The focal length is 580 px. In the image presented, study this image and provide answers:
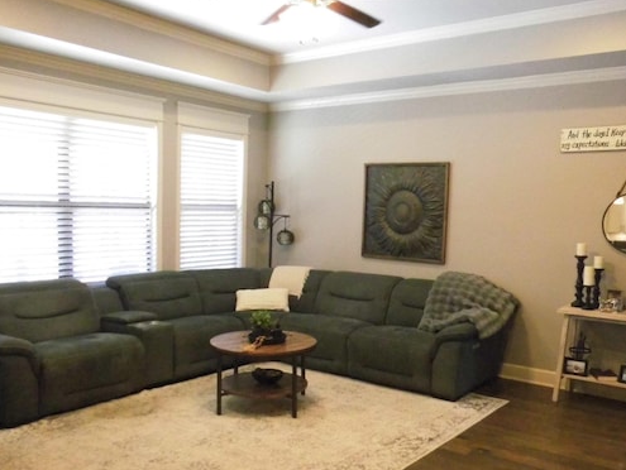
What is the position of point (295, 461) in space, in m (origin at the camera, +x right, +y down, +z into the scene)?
(-0.10, 1.29, 3.25)

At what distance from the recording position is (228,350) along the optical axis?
397 centimetres

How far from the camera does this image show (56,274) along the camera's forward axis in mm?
4958

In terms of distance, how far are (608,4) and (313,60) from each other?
8.59 feet

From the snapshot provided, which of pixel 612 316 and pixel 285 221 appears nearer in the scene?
pixel 612 316

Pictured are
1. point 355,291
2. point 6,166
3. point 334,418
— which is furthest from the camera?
point 355,291

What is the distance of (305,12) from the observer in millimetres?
3594

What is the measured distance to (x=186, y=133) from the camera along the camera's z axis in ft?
19.4

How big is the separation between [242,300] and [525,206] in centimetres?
274

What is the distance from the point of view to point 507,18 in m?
4.39

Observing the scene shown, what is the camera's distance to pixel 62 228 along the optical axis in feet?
16.4

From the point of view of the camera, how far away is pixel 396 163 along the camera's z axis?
18.6 ft

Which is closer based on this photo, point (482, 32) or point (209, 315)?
point (482, 32)

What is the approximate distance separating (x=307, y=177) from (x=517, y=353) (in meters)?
2.88

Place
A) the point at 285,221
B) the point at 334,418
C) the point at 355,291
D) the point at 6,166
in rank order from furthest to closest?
the point at 285,221
the point at 355,291
the point at 6,166
the point at 334,418

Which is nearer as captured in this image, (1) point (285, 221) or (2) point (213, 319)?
(2) point (213, 319)

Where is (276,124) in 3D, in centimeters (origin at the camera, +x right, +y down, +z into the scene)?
(-41, -126, 668)

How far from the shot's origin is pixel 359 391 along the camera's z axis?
455 cm

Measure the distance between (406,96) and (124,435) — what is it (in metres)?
3.85

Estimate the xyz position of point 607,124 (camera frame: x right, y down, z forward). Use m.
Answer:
(2.33, -0.87, 4.51)

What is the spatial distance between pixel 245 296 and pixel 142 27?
8.25 feet

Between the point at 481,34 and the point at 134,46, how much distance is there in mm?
2761

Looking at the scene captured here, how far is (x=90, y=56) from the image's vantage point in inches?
187
